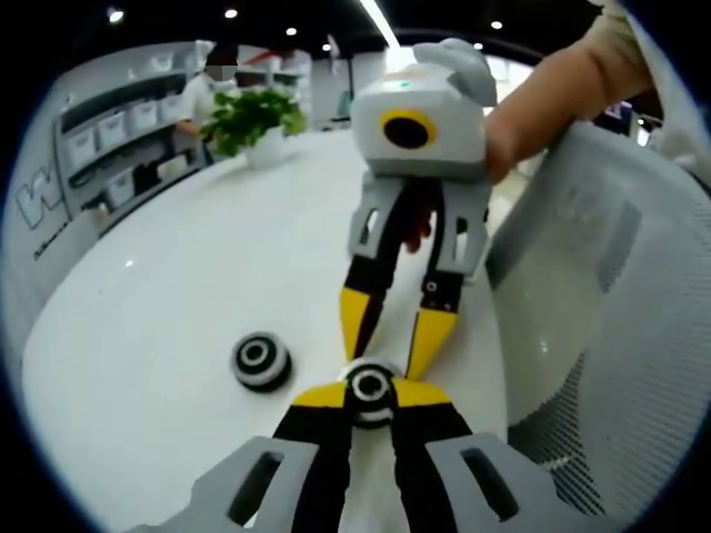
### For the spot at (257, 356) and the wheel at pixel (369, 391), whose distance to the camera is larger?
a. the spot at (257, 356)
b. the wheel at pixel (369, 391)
a.

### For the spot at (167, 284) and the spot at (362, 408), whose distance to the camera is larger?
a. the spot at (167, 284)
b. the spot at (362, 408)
a.

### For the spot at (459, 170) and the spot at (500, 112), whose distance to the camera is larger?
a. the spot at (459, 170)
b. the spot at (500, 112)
b.

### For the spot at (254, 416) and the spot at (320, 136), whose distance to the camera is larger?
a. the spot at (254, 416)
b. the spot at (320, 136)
b.

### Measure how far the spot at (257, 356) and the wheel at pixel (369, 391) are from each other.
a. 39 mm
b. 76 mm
b.

